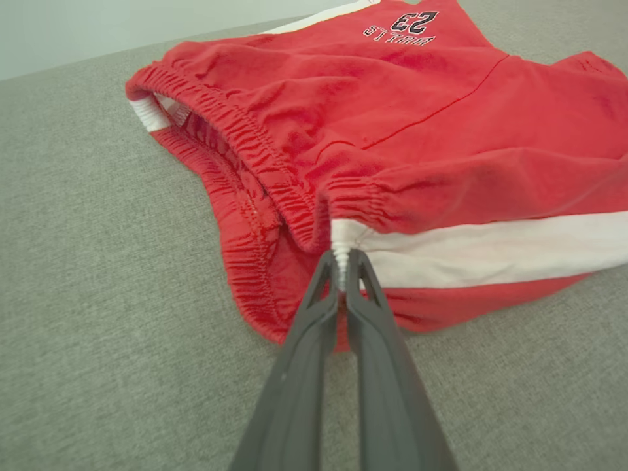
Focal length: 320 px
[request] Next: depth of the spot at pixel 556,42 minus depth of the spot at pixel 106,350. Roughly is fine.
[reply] About 14 cm
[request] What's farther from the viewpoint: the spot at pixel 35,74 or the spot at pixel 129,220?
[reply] The spot at pixel 35,74
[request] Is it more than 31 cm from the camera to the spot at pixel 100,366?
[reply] No
